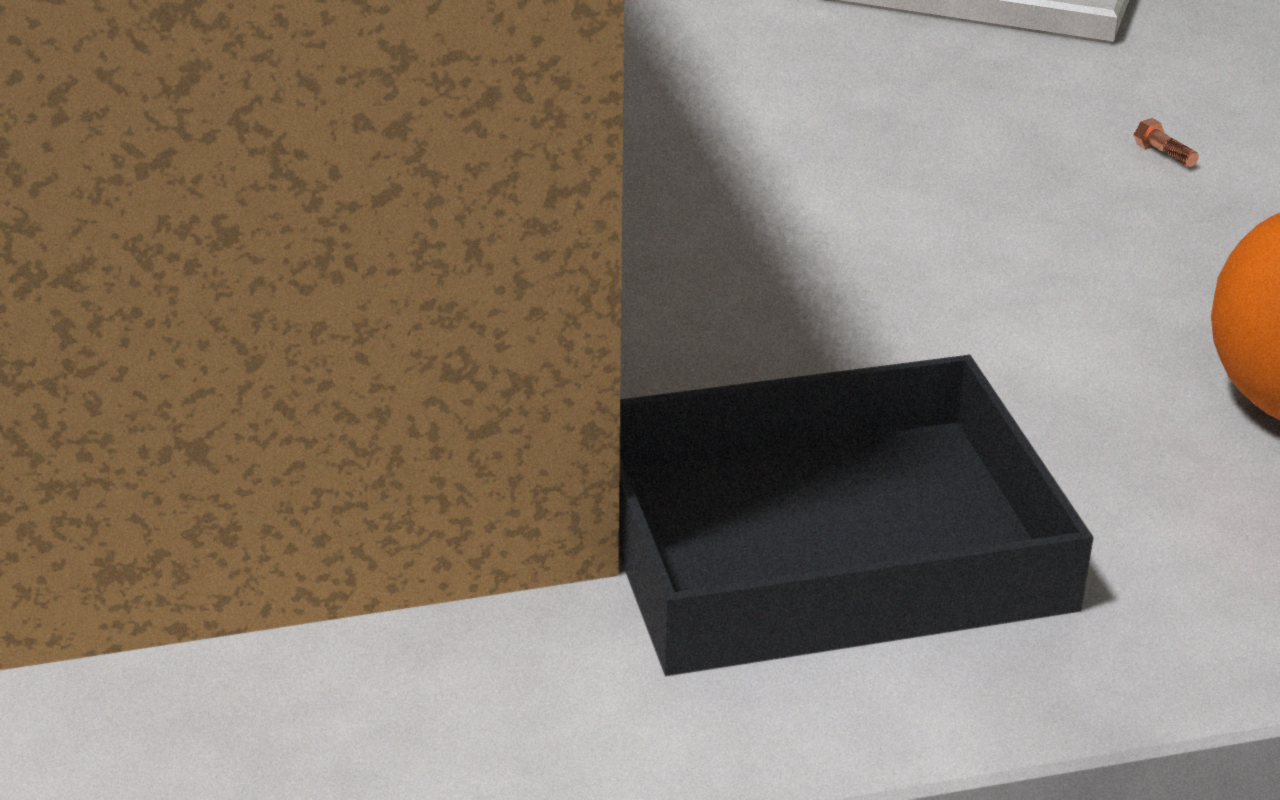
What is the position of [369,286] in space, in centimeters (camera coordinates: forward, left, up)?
(49.5, 6.2, 2.6)

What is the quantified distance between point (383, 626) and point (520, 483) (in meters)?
0.051

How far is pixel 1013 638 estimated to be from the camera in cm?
54.5

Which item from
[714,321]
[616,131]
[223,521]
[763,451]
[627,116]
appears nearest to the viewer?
[616,131]

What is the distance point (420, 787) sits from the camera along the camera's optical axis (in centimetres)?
49.9

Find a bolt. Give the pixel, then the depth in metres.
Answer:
(1163, 142), 0.755 metres

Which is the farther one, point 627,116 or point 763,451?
point 627,116

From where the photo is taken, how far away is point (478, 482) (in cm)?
53.5

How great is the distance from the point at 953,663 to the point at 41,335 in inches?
9.21

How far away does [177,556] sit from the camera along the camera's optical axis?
1.720ft

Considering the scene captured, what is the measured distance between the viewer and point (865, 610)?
53.5cm

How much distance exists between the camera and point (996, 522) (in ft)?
1.901

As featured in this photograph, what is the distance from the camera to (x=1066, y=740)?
0.515 m

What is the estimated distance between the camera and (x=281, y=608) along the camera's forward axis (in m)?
0.541

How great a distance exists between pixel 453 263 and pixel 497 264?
0.010 m

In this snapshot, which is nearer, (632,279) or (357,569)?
(357,569)

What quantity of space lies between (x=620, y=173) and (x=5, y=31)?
13.9 centimetres

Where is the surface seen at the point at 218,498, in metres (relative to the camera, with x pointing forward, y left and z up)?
(0.518, 0.102, -0.024)
